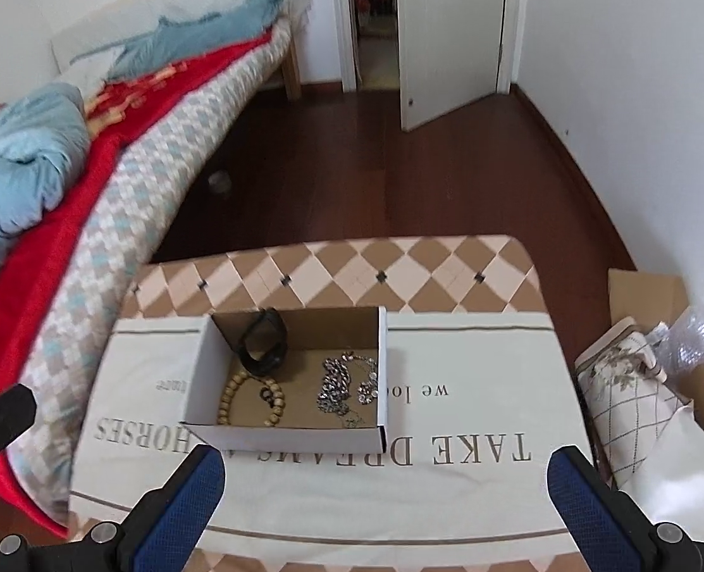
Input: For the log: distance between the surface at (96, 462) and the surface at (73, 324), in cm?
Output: ~24.0 centimetres.
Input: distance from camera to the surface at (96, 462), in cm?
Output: ~35.2 centimetres.
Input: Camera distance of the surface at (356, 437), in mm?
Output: ~301 millimetres.
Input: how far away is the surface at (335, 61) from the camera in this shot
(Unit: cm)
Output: ~192.3 centimetres.
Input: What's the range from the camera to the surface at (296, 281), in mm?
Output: ~492 millimetres.
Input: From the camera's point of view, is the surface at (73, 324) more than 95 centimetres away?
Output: No.
